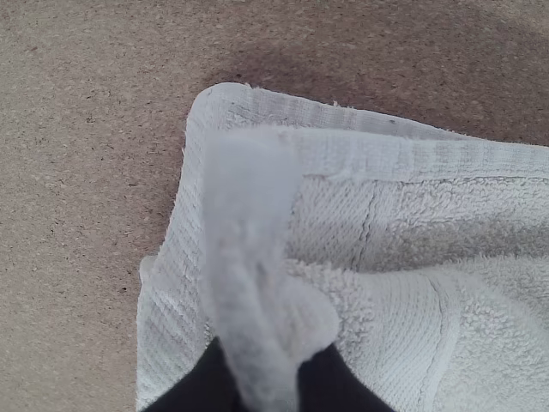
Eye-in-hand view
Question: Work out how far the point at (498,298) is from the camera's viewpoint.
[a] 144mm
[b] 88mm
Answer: [a] 144mm

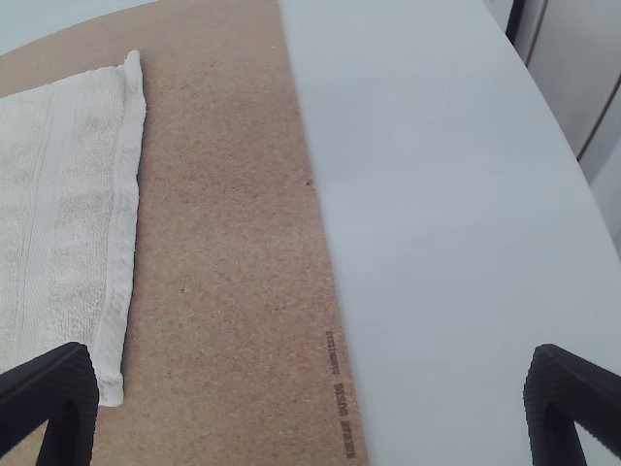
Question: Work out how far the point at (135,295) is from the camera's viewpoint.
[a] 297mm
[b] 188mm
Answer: [a] 297mm

